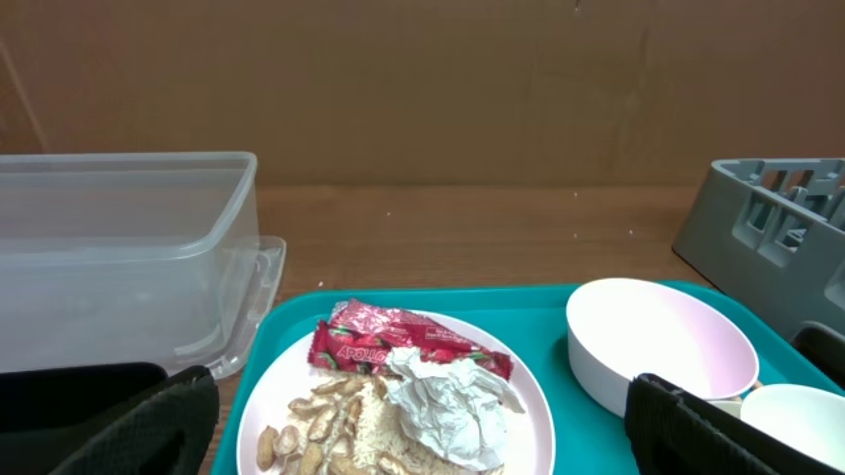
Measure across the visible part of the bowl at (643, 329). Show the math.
Actual size ≈ 11.9 cm
Edge pixels: (570, 355), (736, 327)
Size in pixels = sqrt((736 - 570)^2 + (355 - 327)^2) = 168 px
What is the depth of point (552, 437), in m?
0.25
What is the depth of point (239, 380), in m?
0.30
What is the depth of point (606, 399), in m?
0.28
